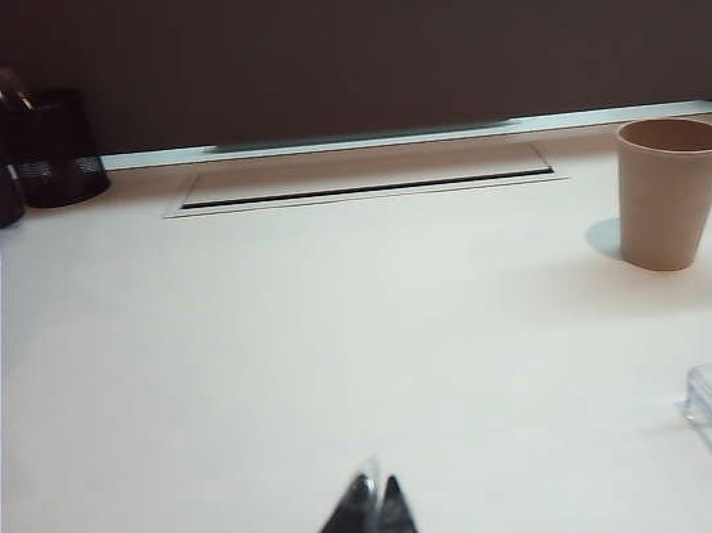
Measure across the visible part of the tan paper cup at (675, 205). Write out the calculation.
Actual span ≈ 10.9 cm
Edges: (675, 119), (675, 269)
Span in pixels = 269 - 119 = 150 px
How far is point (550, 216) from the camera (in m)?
0.523
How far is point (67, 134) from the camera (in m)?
0.591
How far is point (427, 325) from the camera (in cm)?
39.4
